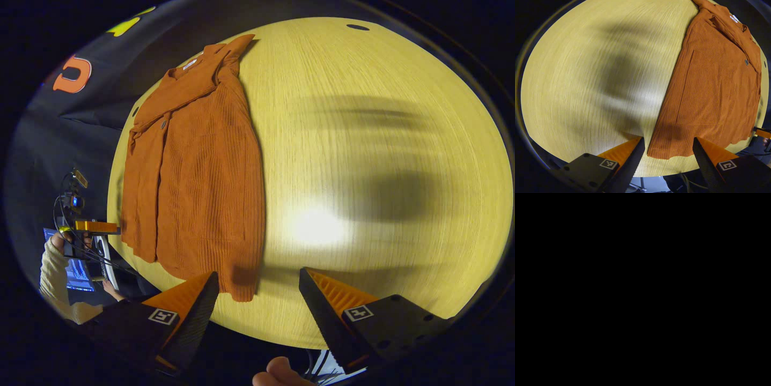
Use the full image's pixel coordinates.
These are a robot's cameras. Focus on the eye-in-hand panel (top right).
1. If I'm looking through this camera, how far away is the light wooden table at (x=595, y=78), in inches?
5.8 in.
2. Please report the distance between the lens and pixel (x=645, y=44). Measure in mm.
That's 159 mm.
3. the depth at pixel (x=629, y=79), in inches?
The depth is 6.2 in.
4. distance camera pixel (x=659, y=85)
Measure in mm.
Depth: 165 mm.
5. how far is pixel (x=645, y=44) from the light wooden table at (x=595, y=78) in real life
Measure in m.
Straight line: 0.102 m.
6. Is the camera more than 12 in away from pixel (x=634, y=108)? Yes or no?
No
